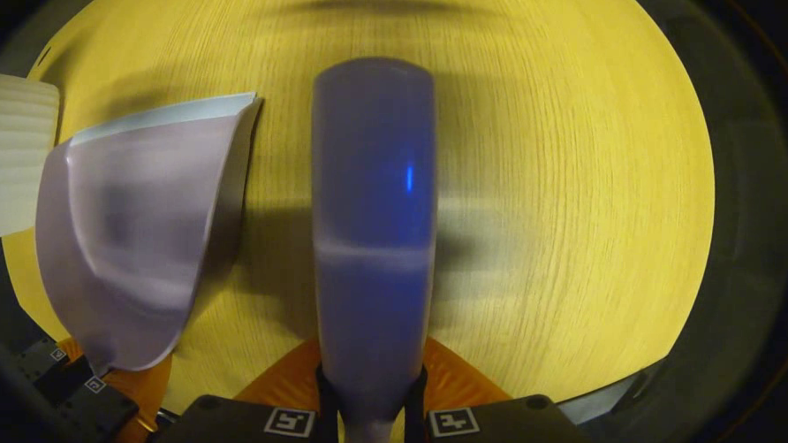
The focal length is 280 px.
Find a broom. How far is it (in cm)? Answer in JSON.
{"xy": [374, 210], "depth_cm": 7.0}
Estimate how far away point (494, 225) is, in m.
0.12
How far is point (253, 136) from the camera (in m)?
0.12
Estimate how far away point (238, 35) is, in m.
0.11
